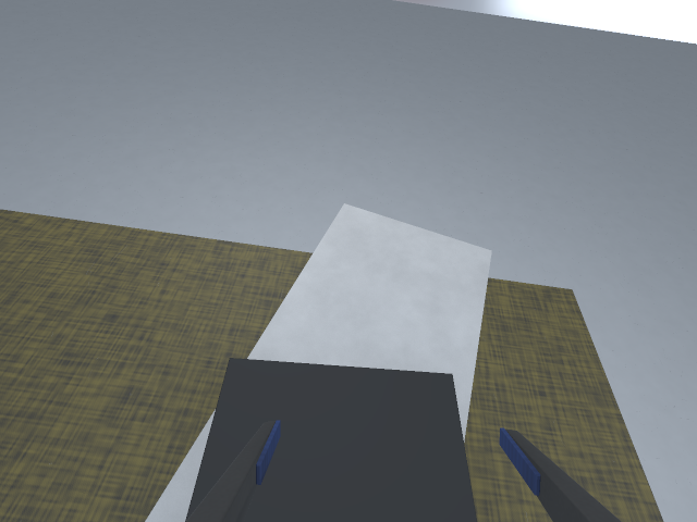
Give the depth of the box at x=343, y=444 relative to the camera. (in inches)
The picture puts the box at x=343, y=444 at a depth of 10.7 inches.
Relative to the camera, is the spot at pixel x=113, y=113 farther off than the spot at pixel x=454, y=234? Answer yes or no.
yes
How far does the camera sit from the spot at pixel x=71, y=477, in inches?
The estimated depth of the spot at pixel x=71, y=477 from the camera is 10.3 inches.
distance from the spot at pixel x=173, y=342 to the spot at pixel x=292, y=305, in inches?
Measured in 3D, the distance from the spot at pixel x=173, y=342 to the spot at pixel x=292, y=305 is 4.6 inches.
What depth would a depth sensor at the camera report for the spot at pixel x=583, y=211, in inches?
The spot at pixel x=583, y=211 has a depth from the camera of 63.8 inches.
